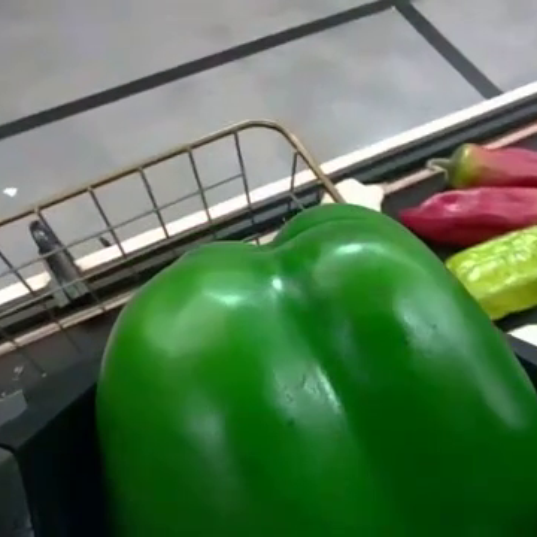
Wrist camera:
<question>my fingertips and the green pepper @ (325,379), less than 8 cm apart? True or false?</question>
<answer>true</answer>
